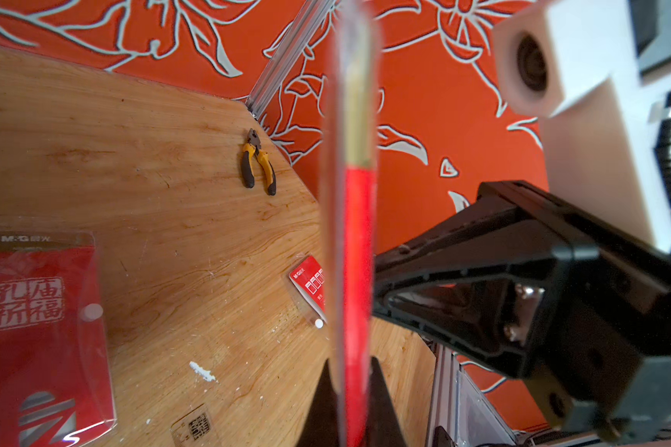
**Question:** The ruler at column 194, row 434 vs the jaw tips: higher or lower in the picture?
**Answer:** Lower

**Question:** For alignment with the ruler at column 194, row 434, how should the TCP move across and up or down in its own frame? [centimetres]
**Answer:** Left by 13.4 centimetres, then down by 16.1 centimetres

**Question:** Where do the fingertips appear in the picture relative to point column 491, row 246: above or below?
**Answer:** Below

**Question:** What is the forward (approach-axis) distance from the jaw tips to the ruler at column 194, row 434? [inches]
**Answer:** 2.3 inches

